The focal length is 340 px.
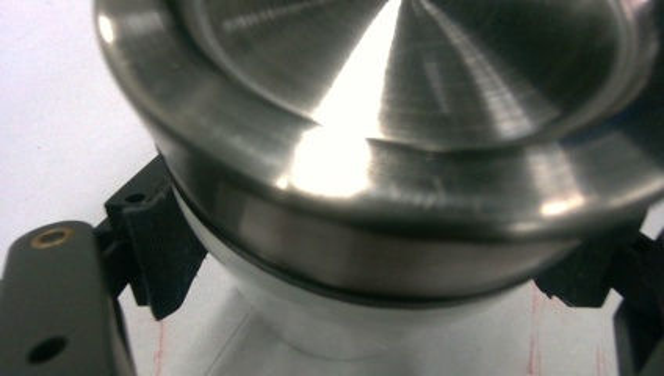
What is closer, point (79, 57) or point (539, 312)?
point (539, 312)

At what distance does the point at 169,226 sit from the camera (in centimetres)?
7.7

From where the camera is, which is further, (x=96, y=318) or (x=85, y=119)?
(x=85, y=119)

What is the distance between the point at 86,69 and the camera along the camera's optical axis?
0.177 meters

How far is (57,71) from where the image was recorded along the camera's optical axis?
17.5 cm

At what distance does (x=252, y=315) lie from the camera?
119 millimetres

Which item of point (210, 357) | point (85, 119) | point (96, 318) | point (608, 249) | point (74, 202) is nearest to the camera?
point (96, 318)

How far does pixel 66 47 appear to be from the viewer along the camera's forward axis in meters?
0.184

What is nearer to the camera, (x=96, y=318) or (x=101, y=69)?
(x=96, y=318)

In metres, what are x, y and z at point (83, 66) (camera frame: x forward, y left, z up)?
(0.177, 0.130, 0.064)

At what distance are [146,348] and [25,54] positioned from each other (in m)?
0.175

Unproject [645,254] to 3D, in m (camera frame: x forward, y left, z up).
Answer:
(0.068, -0.063, -0.014)

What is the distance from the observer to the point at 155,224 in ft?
0.237

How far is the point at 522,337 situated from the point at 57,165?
20.0 centimetres

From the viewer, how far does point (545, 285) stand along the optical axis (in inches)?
3.27

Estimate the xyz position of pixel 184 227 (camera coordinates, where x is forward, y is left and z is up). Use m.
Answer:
(0.083, 0.036, -0.010)

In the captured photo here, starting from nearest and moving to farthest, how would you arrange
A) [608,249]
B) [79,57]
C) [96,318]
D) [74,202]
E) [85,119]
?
1. [96,318]
2. [608,249]
3. [74,202]
4. [85,119]
5. [79,57]

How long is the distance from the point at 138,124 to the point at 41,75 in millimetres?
65

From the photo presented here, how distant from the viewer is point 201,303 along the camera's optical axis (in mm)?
120

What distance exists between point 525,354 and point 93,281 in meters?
0.130

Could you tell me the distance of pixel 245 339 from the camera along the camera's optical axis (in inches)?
4.53

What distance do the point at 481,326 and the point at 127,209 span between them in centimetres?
11.8

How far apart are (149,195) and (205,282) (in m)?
0.060
